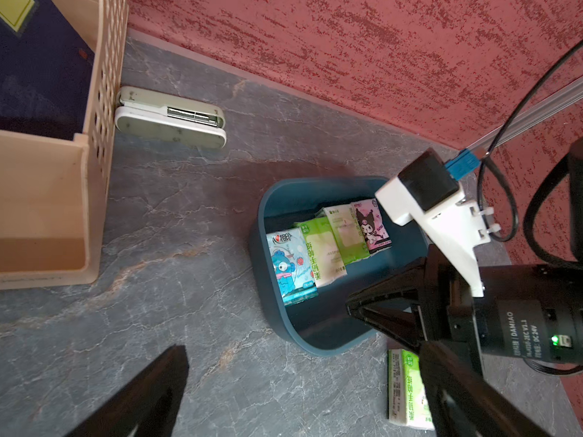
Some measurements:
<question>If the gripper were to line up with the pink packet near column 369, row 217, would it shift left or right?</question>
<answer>right</answer>
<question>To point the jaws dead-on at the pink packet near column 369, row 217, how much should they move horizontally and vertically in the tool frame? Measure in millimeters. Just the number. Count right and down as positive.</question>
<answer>93, 72</answer>
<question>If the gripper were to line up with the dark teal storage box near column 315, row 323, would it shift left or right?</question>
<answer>right</answer>
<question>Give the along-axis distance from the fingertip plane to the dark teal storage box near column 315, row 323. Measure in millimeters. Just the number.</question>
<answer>138</answer>
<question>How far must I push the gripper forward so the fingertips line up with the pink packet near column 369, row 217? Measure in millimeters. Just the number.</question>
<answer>251</answer>
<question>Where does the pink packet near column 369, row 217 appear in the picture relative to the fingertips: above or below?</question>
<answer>above</answer>
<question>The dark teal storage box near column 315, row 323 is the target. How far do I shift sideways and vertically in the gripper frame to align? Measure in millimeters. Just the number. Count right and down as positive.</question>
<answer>13, 142</answer>
